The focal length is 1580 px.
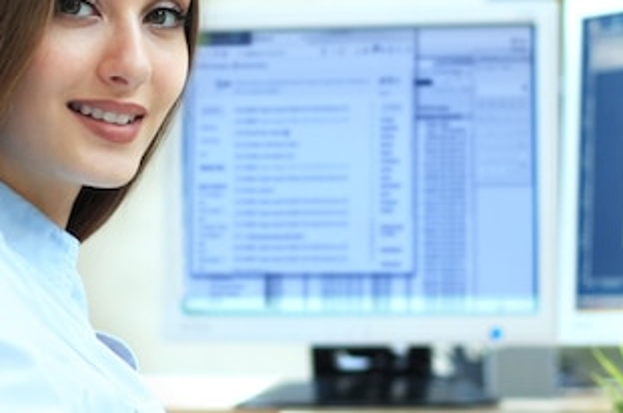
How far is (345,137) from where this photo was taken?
1.76 meters

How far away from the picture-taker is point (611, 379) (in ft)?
4.76

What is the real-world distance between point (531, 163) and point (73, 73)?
2.58ft

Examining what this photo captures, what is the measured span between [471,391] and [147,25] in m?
0.69

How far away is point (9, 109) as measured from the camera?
1.06 m

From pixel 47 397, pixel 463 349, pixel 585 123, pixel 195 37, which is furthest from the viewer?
pixel 463 349

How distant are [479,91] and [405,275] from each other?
219 millimetres

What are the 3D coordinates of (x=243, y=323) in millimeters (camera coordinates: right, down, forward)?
(-76, 131, 1767)

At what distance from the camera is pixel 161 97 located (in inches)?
45.7

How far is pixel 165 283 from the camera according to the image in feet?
5.84

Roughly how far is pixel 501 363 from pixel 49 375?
1347mm

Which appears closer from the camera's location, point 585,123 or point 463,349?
point 585,123

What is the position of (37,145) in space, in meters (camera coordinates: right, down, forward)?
(-0.18, -0.04, 1.07)

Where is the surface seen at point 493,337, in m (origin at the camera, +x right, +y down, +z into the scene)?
(0.20, 0.14, 1.72)

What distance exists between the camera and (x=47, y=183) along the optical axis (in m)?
1.13

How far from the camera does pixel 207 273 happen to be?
1.78 metres

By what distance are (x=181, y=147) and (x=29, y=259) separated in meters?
0.69

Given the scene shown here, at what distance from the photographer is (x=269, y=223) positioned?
176 cm

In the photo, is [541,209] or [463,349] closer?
[541,209]

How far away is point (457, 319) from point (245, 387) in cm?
26

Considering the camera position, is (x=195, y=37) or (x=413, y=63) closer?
(x=195, y=37)

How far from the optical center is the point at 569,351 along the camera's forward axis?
5.42 m

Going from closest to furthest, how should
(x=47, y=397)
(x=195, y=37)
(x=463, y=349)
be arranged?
(x=47, y=397) < (x=195, y=37) < (x=463, y=349)
